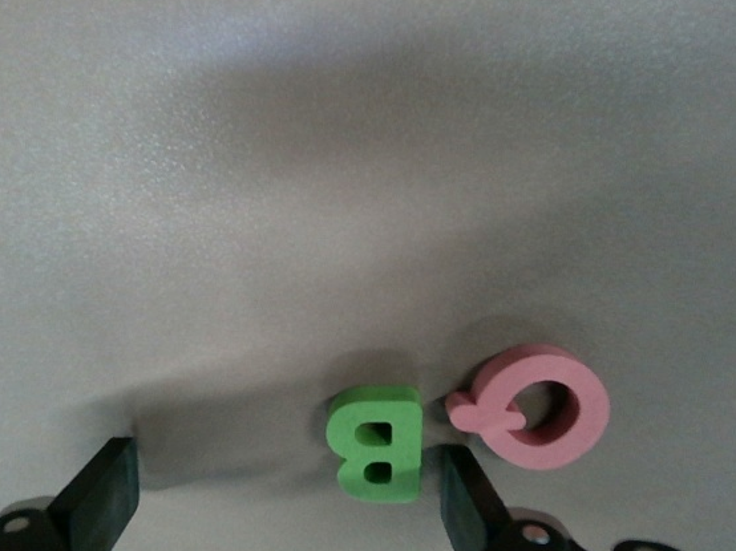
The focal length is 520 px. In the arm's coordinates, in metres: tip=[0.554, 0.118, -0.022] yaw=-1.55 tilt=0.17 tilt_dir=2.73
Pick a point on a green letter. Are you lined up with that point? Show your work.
Green letter: at (375, 426)
Spot straight below the gripper: (289, 467)
Gap right in the picture ≈ 0.028 m
Gap up in the picture ≈ 0.025 m
Picture right, in the arm's axes = (cos(yaw), sin(yaw)) = (cos(-1.55), sin(-1.55)) = (0.021, -1.000)
Picture up, in the arm's axes = (-sin(yaw), cos(yaw)) = (1.000, 0.021)
Move = gap right × picture right + gap up × picture up = 0.028 × (0.021, -1.000) + 0.025 × (1.000, 0.021) = (0.026, -0.027) m
Target = tip + move = (0.554, 0.118) + (0.026, -0.027) = (0.580, 0.091) m
Length of the move = √(0.026² + (-0.027)²) = 0.037 m
Lined up (within 0.02 m)? 0.037 ≥ 0.02, so no
